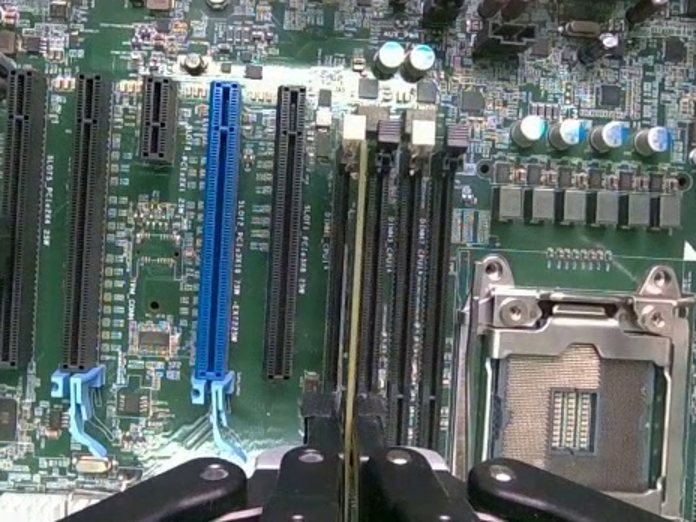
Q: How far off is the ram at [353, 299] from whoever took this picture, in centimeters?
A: 17.1
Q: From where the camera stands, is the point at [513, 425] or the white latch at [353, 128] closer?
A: white latch at [353, 128]
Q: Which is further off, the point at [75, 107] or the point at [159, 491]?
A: point at [75, 107]
